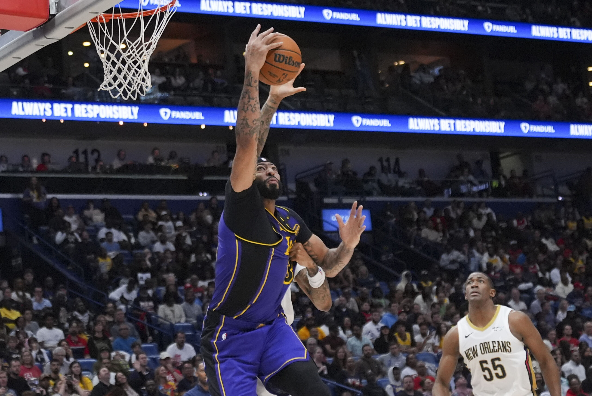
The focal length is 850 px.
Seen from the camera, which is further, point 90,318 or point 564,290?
point 564,290

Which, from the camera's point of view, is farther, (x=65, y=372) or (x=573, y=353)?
(x=573, y=353)

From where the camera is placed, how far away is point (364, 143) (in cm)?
2302

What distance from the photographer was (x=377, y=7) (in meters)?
20.5

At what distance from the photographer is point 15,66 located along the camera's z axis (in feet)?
55.6

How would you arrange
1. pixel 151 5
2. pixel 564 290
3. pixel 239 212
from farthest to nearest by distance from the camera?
pixel 564 290
pixel 151 5
pixel 239 212

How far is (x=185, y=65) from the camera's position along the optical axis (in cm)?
2056

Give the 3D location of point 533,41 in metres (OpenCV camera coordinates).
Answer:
(6.93, -4.56, 24.64)

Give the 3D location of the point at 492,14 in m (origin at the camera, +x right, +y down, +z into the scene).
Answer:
(5.18, -4.81, 22.23)

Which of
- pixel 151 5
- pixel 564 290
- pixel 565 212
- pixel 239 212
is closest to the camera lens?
pixel 239 212

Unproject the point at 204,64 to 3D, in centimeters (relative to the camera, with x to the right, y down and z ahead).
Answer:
(-229, -334, 2119)

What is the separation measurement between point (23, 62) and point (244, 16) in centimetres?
516

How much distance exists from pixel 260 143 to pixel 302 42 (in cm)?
2050

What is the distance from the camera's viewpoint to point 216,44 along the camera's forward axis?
22.6 m

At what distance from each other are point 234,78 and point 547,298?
28.8 feet

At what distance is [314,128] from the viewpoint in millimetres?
19312

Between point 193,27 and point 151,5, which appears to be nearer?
point 151,5

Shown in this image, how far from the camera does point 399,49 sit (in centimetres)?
2598

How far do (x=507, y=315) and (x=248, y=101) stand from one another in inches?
107

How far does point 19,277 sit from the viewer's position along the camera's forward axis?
13688 mm

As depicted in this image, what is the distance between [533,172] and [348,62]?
21.1 feet

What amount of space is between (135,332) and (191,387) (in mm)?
2149

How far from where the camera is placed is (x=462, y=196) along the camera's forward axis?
21.8m
